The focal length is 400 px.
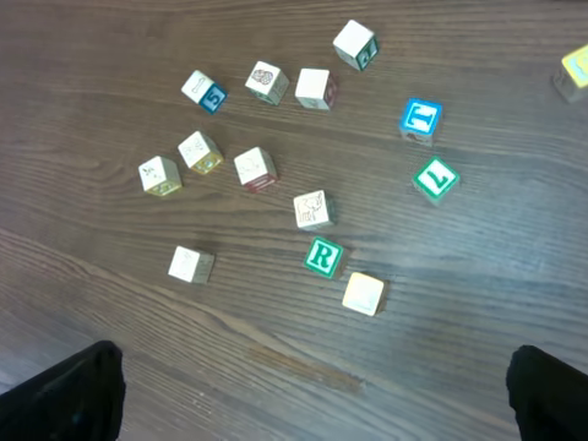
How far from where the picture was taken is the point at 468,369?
12.75 inches

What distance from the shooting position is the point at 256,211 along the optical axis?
424 mm

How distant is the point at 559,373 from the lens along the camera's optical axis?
0.243ft

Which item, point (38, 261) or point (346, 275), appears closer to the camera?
point (346, 275)

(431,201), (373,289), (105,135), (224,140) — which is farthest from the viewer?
(105,135)

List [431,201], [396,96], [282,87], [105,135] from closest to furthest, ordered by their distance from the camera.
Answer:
[431,201] → [396,96] → [282,87] → [105,135]

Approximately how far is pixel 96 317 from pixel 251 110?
11.80 inches

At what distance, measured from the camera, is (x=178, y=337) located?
1.425 feet

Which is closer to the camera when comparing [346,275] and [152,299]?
[346,275]

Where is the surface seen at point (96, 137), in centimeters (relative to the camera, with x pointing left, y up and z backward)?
(25.3, 10.6, -52.8)

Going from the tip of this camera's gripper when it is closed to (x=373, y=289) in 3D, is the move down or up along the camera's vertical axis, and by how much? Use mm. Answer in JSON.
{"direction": "down", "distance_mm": 24}

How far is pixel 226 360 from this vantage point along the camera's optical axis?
0.409 meters

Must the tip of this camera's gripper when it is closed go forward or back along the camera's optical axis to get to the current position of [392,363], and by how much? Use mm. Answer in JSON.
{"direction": "forward", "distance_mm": 253}

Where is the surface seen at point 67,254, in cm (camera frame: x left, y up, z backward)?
(27.9, -4.2, -51.2)

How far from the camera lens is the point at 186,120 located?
479 millimetres

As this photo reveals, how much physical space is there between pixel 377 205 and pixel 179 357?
262 mm

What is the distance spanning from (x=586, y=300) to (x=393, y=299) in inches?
6.07

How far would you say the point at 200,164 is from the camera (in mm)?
432

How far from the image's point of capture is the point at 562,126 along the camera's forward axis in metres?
0.325

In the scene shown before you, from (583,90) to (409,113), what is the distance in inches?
5.55

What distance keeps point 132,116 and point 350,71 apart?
0.280 meters

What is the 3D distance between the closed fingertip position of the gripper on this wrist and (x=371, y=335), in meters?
0.280

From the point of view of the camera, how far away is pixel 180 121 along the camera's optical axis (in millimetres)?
482

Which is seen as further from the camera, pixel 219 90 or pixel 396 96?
pixel 219 90

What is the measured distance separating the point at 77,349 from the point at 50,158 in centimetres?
25.4

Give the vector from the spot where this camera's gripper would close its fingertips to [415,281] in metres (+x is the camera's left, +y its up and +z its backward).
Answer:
(-0.103, -0.020, -0.257)

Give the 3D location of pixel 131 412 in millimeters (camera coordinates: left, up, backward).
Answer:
(174, -207, -441)
